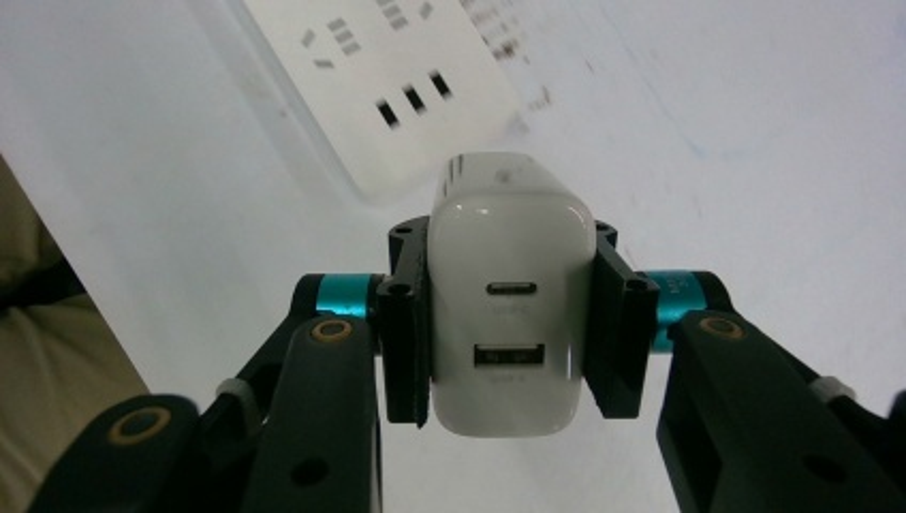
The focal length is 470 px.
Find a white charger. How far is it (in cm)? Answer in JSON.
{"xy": [511, 229], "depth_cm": 9.0}
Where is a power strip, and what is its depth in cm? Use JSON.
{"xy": [387, 63], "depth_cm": 21.0}
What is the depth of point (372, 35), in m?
0.21
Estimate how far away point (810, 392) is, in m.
0.06
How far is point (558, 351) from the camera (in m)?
0.10
